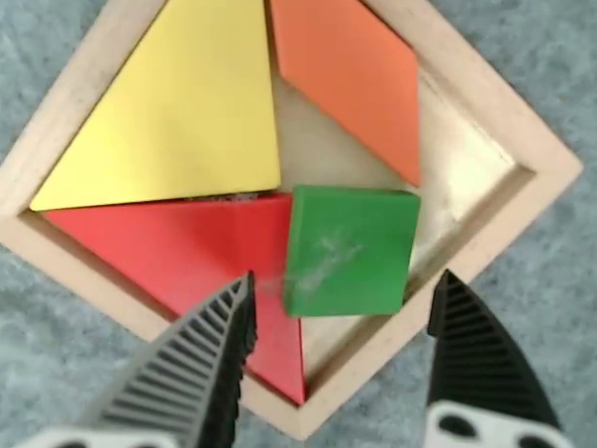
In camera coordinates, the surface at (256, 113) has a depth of twelve centimetres.
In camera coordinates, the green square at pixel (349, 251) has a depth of twelve centimetres.
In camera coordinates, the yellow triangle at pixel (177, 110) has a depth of twelve centimetres.
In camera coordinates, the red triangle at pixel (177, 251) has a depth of thirteen centimetres.
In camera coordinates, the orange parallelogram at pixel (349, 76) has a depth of eleven centimetres.
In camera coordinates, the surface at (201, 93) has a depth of twelve centimetres.
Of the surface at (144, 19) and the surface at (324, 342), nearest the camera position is the surface at (144, 19).
